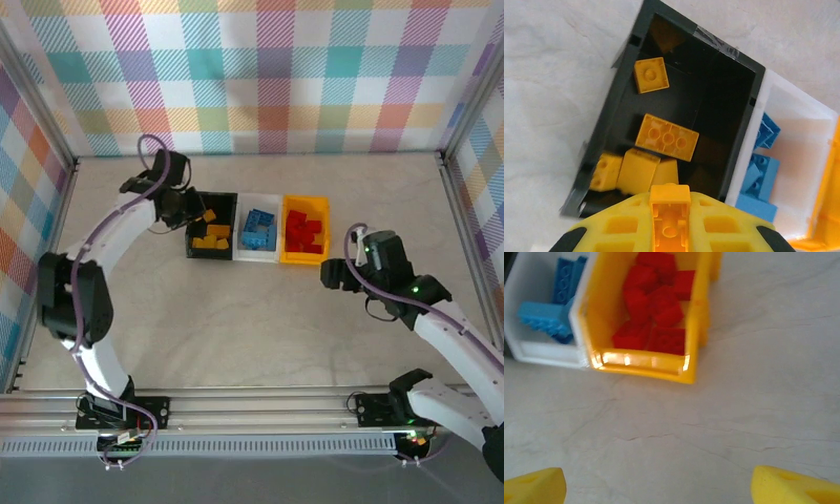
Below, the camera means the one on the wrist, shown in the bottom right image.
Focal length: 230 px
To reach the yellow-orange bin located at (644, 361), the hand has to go left.
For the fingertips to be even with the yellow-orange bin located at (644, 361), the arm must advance 5.9 inches.
